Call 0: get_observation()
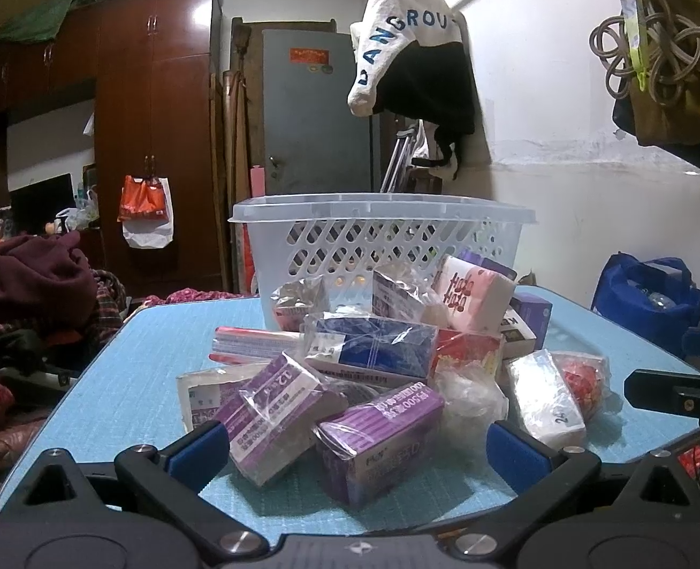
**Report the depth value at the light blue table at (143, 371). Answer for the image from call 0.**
313 mm

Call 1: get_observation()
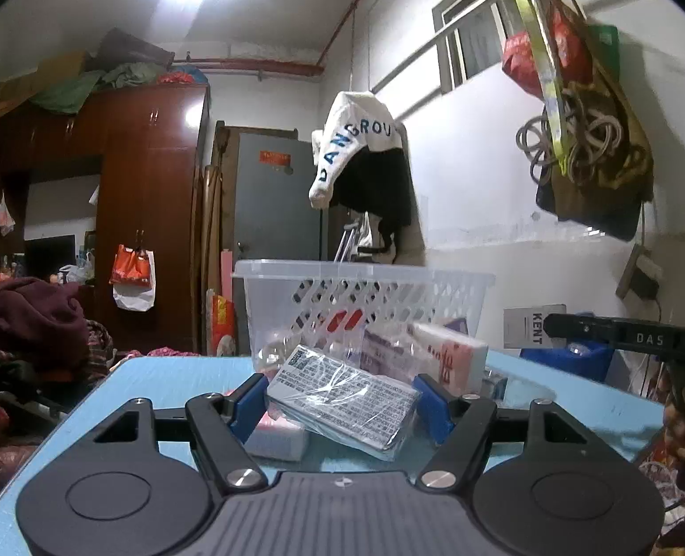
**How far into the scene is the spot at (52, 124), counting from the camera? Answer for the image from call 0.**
2279 mm

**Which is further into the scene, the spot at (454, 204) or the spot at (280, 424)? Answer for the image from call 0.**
the spot at (454, 204)

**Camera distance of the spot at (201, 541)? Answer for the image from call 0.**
56 mm

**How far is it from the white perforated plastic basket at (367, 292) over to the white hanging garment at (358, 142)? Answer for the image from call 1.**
1199 mm

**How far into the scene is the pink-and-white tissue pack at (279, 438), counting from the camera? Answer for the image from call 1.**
183 mm

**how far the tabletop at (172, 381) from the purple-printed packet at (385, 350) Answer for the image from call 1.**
237 mm

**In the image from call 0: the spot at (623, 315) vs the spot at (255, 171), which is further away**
the spot at (255, 171)

